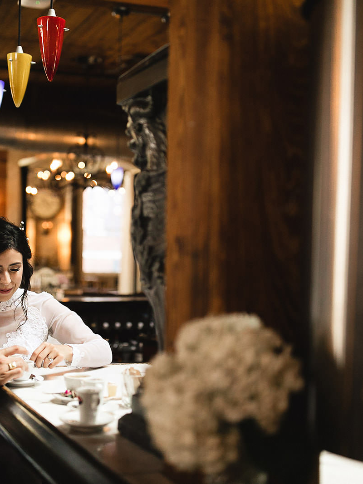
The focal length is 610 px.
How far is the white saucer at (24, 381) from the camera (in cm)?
197.3
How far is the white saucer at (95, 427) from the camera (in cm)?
139.8
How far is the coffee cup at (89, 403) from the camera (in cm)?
139.6
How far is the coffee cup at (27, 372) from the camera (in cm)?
200.6
